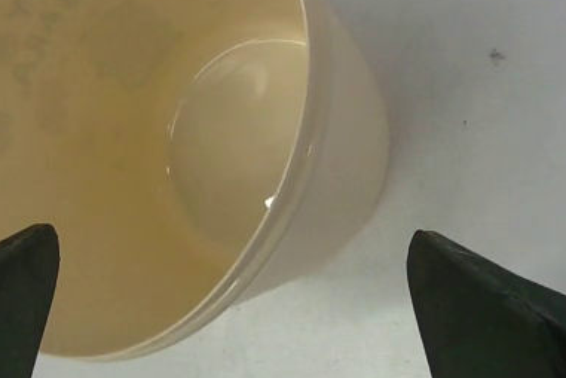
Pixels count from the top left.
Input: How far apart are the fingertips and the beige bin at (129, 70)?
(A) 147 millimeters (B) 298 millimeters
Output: B
